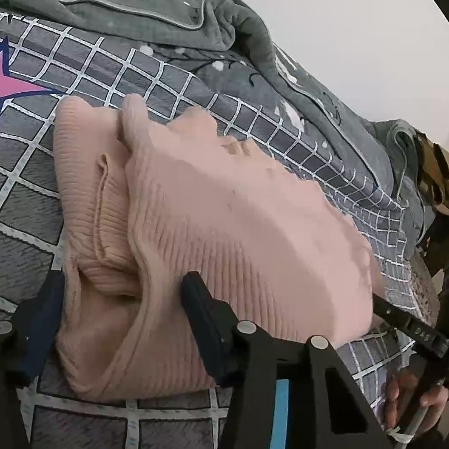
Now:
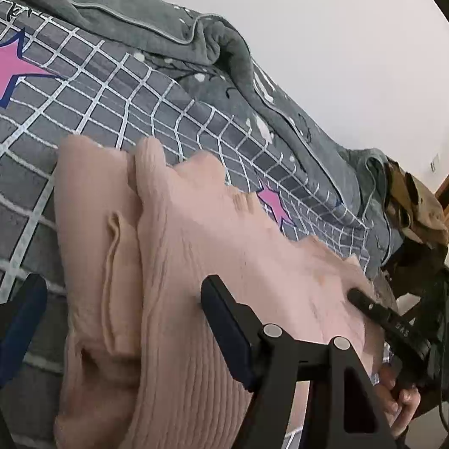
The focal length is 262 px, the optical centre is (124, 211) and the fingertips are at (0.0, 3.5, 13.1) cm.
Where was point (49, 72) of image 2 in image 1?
[43, 87]
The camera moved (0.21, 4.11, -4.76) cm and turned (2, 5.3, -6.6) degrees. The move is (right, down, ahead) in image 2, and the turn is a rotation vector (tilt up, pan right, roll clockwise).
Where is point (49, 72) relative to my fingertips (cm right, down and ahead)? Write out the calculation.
Match in image 1: (43, 87)
Lens distortion: too large to triangulate
Estimated depth ~ 27.9 cm
Right of the camera ~ -9.1 cm
Down from the camera ~ -16.9 cm
From the fingertips = (right, down, depth) - fingertips = (-9.1, -16.9, 27.9) - (0.0, 3.5, 13.1) = (-9.1, -20.4, 14.8) cm
Is that point where the fingertips would close? no
